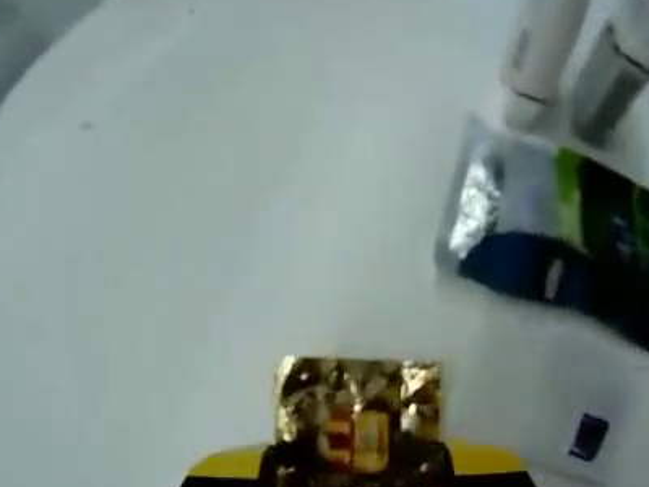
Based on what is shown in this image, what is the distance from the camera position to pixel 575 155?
0.577ft

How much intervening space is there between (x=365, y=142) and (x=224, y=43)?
199 mm

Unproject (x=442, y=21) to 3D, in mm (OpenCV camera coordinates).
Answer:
(103, -213, 261)

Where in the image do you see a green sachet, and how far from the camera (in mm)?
(571, 241), 152 mm

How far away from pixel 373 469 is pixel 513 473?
2.16 inches

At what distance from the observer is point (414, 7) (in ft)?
0.91

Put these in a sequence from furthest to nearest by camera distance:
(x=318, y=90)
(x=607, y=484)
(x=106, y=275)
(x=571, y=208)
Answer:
(x=318, y=90) → (x=106, y=275) → (x=571, y=208) → (x=607, y=484)

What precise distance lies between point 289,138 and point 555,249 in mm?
166

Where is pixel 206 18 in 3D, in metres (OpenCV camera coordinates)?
(-0.138, -0.267, 0.322)

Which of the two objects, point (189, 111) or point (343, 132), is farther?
point (189, 111)

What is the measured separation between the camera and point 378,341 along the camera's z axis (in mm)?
149

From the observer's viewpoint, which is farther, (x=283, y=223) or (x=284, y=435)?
(x=283, y=223)

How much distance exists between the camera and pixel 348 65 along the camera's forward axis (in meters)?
0.24

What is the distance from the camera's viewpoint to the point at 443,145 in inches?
7.55

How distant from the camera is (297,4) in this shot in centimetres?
30.2

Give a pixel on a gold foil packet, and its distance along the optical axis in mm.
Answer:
(359, 432), 109 mm

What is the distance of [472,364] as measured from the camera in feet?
0.45

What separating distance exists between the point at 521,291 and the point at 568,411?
6.5 cm

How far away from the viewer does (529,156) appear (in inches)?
7.05
